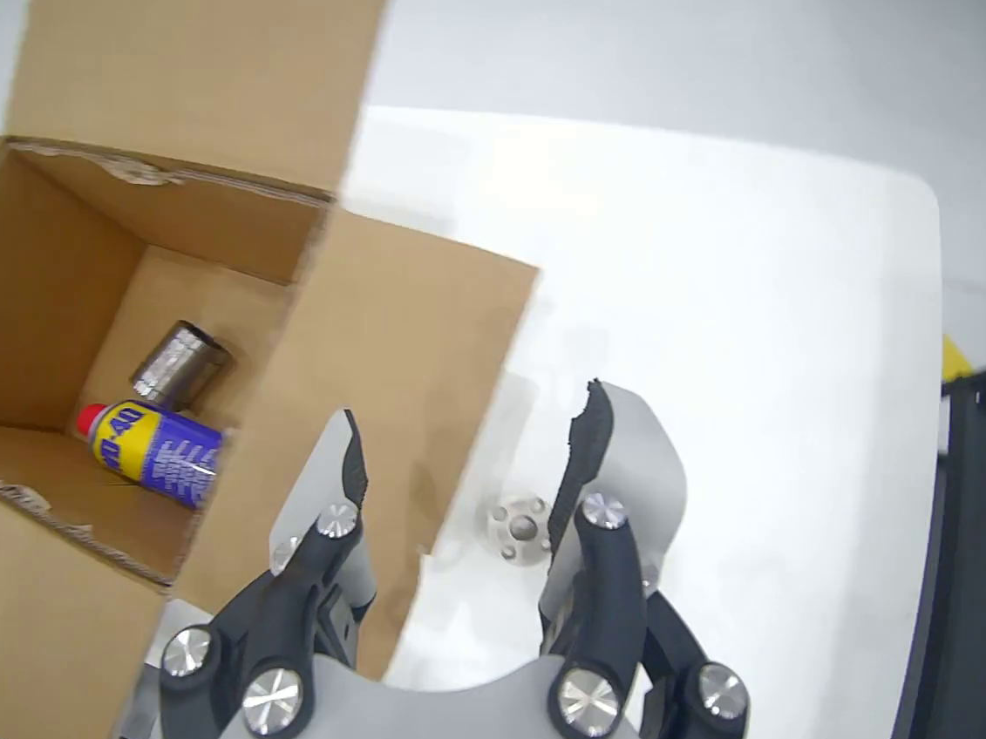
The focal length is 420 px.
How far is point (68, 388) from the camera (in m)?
0.405
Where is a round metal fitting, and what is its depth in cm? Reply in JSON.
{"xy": [522, 530], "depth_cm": 33.2}
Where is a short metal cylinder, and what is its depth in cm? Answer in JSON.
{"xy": [180, 364], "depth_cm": 36.1}
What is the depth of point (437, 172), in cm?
41.2
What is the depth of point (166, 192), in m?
0.289
